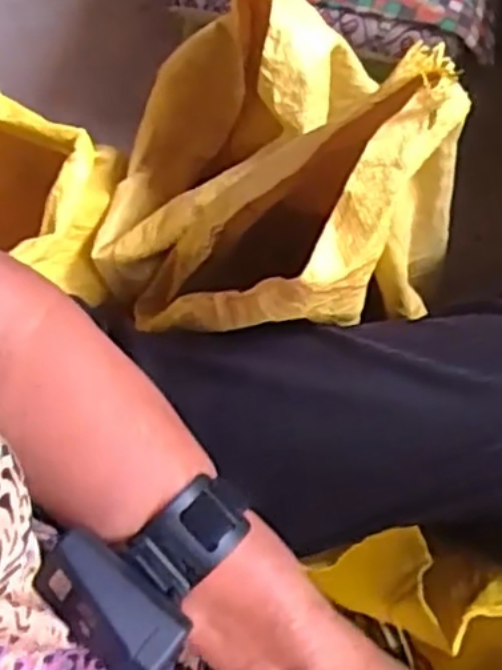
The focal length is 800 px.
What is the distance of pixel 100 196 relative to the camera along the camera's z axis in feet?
2.164

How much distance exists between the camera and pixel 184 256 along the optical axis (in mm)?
611

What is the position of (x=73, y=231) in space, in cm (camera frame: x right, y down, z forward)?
(-14.0, -8.3, 63.4)

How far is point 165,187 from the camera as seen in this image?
709 millimetres

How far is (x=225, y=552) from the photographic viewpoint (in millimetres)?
384

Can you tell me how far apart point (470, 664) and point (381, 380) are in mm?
320

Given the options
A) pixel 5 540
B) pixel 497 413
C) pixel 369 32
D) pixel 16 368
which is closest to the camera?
pixel 5 540

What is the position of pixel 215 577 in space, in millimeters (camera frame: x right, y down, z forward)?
(-16, 108, 382)

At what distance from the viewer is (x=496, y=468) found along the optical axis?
431 mm

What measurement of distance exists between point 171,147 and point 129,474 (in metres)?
0.386

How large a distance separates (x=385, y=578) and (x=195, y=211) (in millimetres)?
291

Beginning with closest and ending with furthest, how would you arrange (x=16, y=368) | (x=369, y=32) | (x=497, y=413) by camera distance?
(x=16, y=368)
(x=497, y=413)
(x=369, y=32)

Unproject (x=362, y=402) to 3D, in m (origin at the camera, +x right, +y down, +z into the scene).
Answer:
(0.062, 0.037, 0.449)

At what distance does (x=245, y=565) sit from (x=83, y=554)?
0.073 metres

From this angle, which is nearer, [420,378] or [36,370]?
[36,370]

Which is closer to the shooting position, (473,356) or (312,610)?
(312,610)

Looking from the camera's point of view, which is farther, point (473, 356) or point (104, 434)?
point (473, 356)

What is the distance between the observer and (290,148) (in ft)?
1.607

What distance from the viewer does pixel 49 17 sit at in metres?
1.204

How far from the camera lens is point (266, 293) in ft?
1.519

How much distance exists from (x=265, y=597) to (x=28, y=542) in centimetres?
10.8

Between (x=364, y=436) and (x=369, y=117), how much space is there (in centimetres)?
17.4

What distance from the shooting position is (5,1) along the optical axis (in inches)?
46.51
